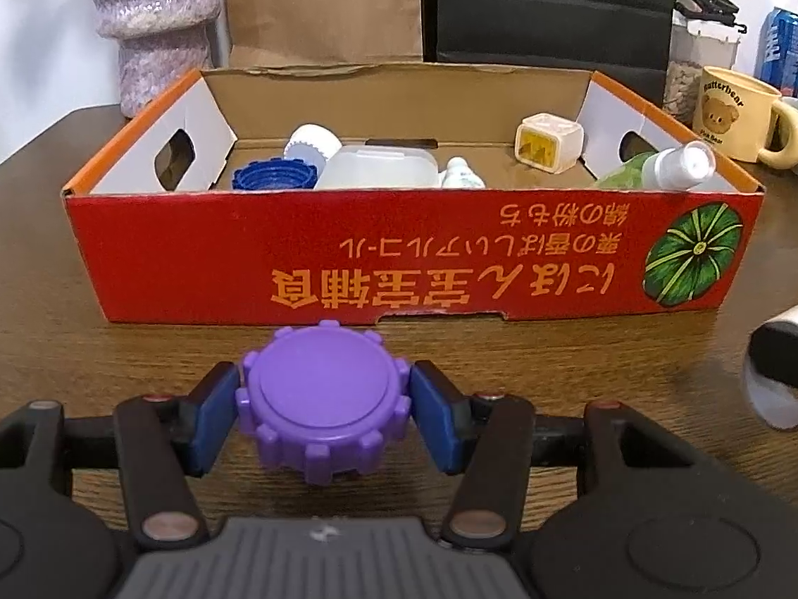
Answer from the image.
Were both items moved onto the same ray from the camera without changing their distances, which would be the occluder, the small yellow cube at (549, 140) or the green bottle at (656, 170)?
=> the green bottle
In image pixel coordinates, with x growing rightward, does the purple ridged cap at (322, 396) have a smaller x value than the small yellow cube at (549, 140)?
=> yes
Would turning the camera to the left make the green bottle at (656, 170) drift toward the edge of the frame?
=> yes
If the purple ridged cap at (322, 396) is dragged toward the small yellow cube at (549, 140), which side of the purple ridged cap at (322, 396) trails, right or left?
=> left
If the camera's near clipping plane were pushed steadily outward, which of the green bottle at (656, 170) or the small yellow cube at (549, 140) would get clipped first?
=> the green bottle
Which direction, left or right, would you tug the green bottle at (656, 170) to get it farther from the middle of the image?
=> right
